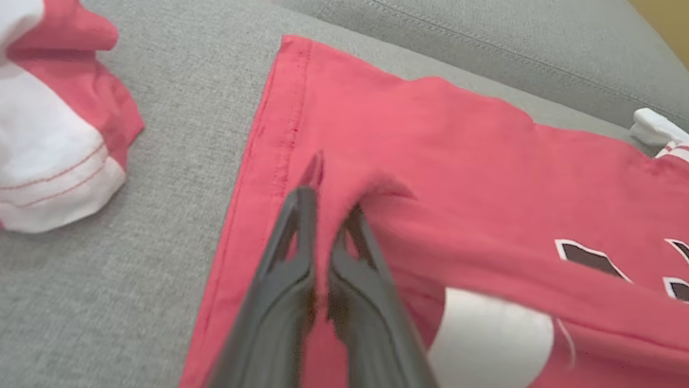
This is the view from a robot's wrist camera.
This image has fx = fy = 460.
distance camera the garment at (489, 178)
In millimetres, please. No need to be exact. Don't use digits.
Two hundred thirty-six millimetres

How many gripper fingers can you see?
Two fingers

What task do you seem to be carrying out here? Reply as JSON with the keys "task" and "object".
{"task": "handling or folding fabric", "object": "red garment"}

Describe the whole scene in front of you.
A red piece of clothing with white and dark printed shapes is spread over a grey fabric surface that looks like a sofa. Your gripper is pinching a fold of the red cloth. Some red and white fabric lies at the left, and a yellowish area shows in the top right corner.

